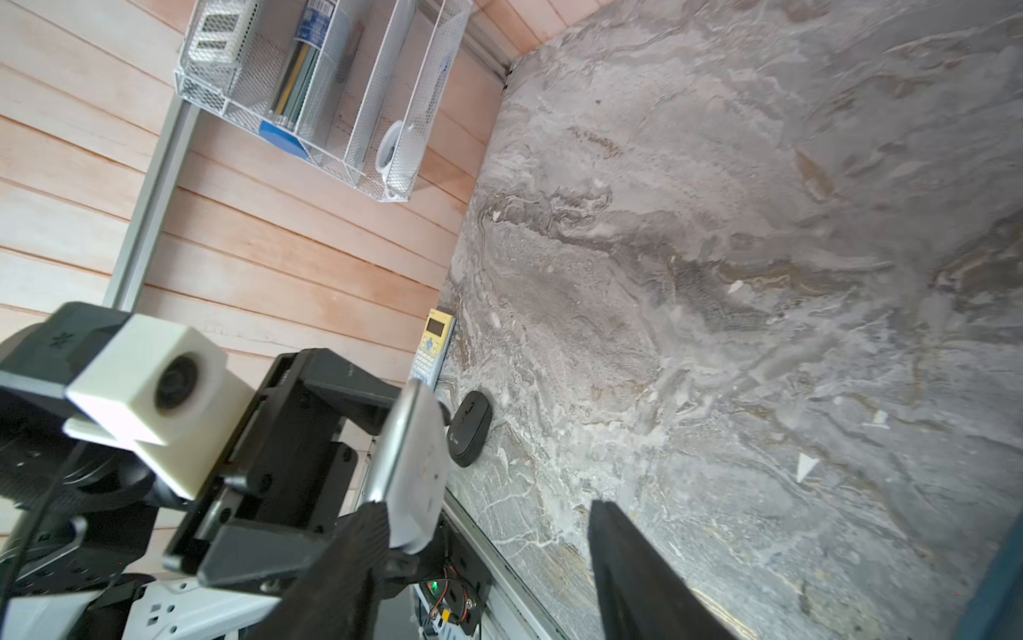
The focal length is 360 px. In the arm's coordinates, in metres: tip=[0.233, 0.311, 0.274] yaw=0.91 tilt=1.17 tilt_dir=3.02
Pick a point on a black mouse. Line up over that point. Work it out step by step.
Black mouse: at (470, 423)
Going straight down, the gripper lands at: (781, 511)
Error right in the picture ≈ -0.316 m
Error up in the picture ≈ 0.092 m
Picture right, in the arm's axes = (cos(yaw), sin(yaw)) = (cos(0.91), sin(0.91)) = (0.614, 0.790)
Picture up, in the arm's axes = (-sin(yaw), cos(yaw)) = (-0.790, 0.614)
Move = error right · picture right + error up · picture up = -0.316 · (0.614, 0.790) + 0.092 · (-0.790, 0.614) = (-0.267, -0.193) m
New position = tip + move = (0.233, 0.311) + (-0.267, -0.193) = (-0.034, 0.118) m
Distance to move = √((-0.267)² + (-0.193)²) = 0.329 m
Lined up before the move (within 0.02 m)? 0.329 ≥ 0.02, so no
